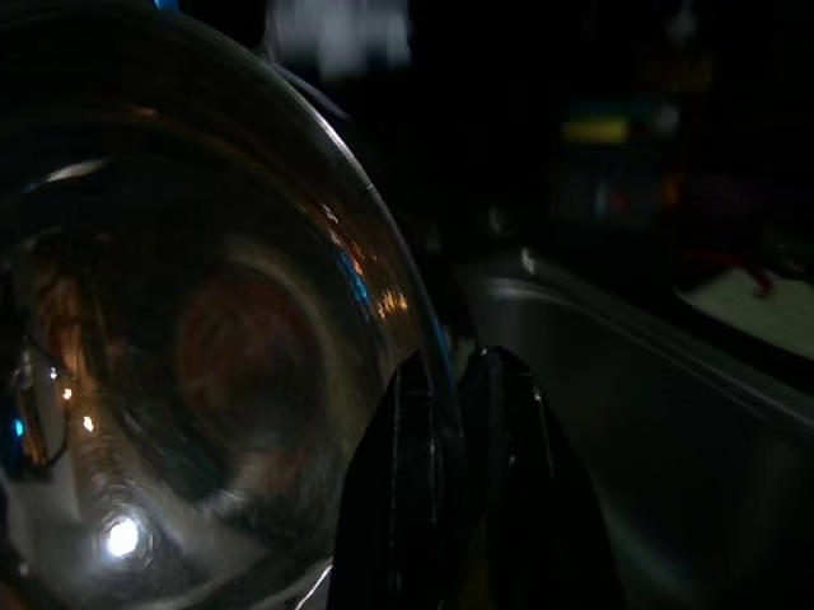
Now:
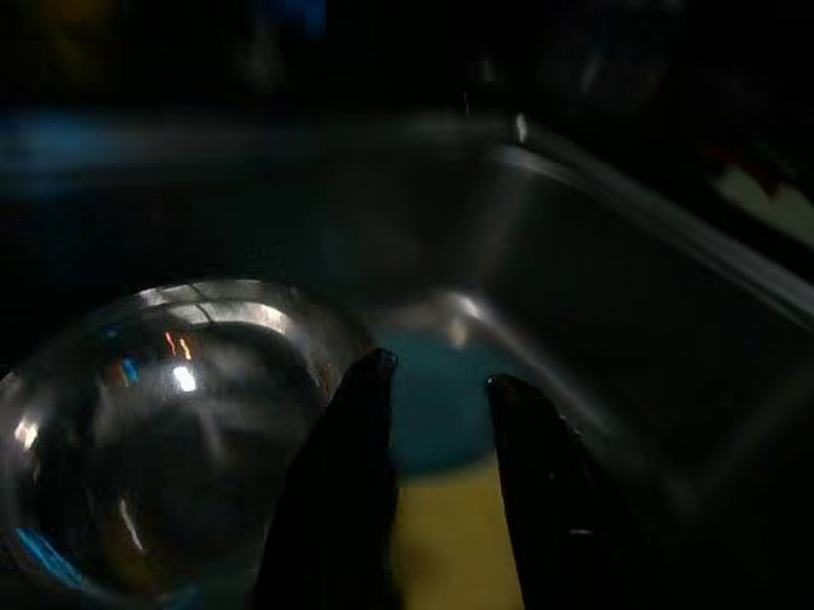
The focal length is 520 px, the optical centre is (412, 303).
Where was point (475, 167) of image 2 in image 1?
[475, 304]
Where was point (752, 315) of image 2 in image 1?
[726, 421]
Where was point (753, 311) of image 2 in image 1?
[726, 417]
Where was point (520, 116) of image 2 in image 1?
[525, 252]
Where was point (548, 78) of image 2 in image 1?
[560, 212]
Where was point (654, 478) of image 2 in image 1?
[672, 592]
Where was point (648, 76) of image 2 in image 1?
[652, 195]
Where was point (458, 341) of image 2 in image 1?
hidden
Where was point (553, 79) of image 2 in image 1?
[564, 212]
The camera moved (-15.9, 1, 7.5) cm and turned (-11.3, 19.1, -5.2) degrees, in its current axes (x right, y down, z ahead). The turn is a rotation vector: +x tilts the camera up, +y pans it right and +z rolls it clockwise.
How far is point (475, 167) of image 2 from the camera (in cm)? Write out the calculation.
Match in image 1: (475, 304)
Lens distortion: small
With the camera's turn undone = (475, 304) rotated by (11.3, -19.1, 5.2) degrees = (303, 196)
Parallax in x = 303 - 475 = -172 px
Pixels from centre = 303 - 412 = -109 px
Depth = (focal length * move right - pixels from centre * move ahead) / parallax = (520 * (-15.9) - (-109) * 7.5) / (-172) = (-8268 - (-817.5)) / (-172) = -7450.5 / (-172) = 43.3 cm
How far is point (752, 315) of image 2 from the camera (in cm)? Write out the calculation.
Match in image 1: (726, 421)
Lens distortion: small
With the camera's turn undone = (726, 421) rotated by (11.3, -19.1, 5.2) degrees = (512, 325)
Parallax in x = 512 - 752 = -240 px
Pixels from centre = 512 - 412 = 100 px
Depth = (focal length * move right - pixels from centre * move ahead) / parallax = (520 * (-15.9) - 100 * 7.5) / (-240) = (-8268 - 750) / (-240) = -9018 / (-240) = 37.6 cm
